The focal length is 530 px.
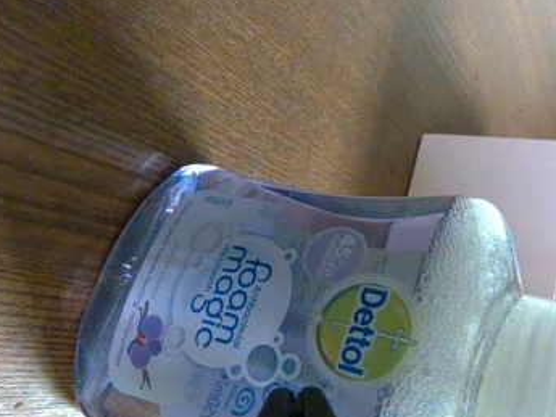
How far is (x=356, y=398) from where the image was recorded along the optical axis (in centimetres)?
10.3

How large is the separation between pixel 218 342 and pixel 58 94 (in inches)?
2.91

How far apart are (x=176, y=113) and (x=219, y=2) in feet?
0.136

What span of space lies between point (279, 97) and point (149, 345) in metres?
0.113

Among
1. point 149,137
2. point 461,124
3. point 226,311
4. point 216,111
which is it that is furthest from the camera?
point 461,124

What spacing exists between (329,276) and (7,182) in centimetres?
8.0

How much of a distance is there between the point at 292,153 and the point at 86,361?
116 millimetres

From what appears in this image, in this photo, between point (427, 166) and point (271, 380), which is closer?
point (271, 380)

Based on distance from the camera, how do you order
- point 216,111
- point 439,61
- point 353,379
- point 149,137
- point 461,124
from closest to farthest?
point 353,379
point 149,137
point 216,111
point 439,61
point 461,124

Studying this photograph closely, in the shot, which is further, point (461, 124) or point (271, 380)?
point (461, 124)

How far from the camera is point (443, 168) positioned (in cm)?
31.1

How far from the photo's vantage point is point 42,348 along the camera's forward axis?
0.139 metres

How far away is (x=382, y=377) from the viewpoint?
0.336 ft

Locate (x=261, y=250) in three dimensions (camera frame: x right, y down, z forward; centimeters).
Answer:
(-0.4, 1.0, 13.0)

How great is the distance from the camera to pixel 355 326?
109mm

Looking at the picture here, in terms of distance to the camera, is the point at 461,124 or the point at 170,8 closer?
the point at 170,8

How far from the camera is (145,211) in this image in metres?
0.154

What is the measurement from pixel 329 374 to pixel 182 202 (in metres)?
0.068

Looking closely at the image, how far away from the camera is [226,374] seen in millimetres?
121

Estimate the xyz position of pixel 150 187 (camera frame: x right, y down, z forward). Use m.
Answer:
(-0.039, -0.006, 0.162)

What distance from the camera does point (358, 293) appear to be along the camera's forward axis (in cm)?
11.2

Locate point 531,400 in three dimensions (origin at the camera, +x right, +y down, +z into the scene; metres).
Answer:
(0.050, 0.038, 0.098)

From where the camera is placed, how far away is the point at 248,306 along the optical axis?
12.4 centimetres
